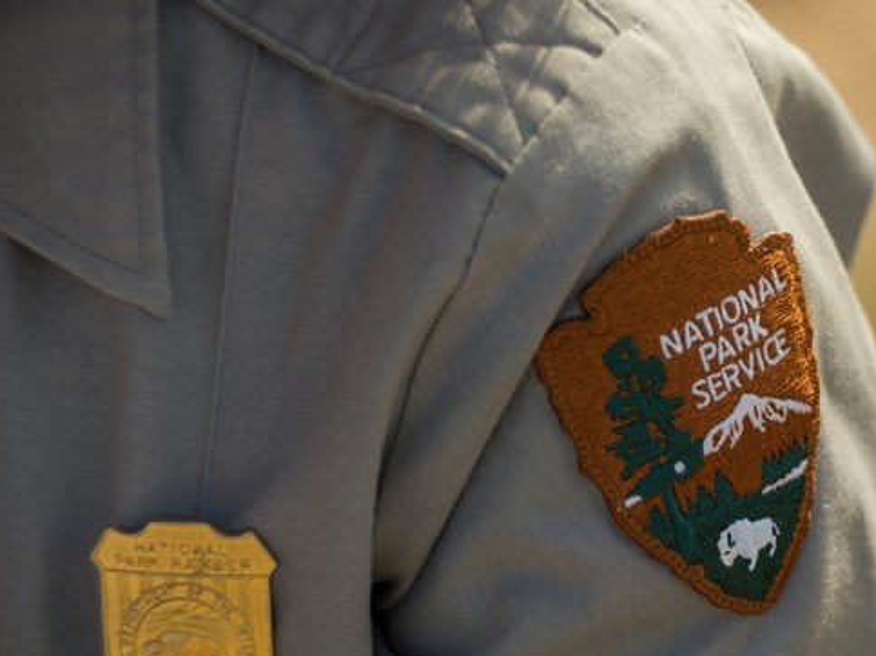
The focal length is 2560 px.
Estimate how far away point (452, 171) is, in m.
0.630
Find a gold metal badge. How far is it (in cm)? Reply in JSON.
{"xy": [187, 622], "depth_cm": 65.9}
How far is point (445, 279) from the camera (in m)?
0.624
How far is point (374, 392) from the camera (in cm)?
63.0
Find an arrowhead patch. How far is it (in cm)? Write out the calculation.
Position in the image: (697, 405)
Edge pixels: (668, 227), (730, 607)
Span in pixels = sqrt((730 - 668)**2 + (607 - 227)**2) = 385 px
True span ~ 9.9 cm
Depth = focal length * true span / span in pixels = 2560 * 9.9 / 385 = 65.8 cm
